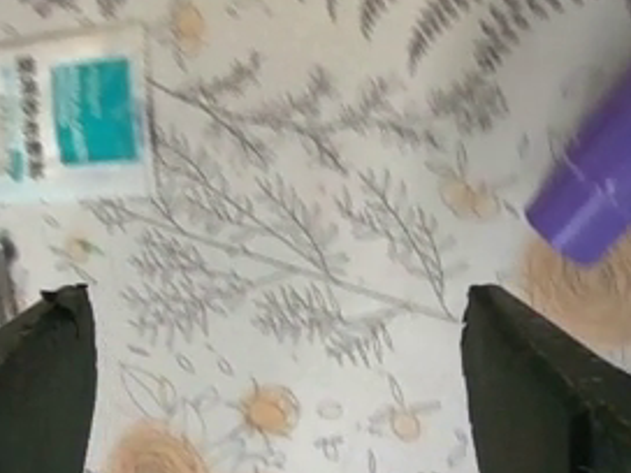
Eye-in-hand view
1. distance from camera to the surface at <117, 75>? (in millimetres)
342 millimetres
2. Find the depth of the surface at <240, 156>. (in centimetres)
33.4 centimetres
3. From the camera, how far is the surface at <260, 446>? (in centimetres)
34.9 centimetres
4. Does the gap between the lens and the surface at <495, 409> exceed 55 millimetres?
yes
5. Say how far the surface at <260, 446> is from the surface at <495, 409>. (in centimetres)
23.3 centimetres
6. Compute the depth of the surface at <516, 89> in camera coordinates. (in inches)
11.7 inches
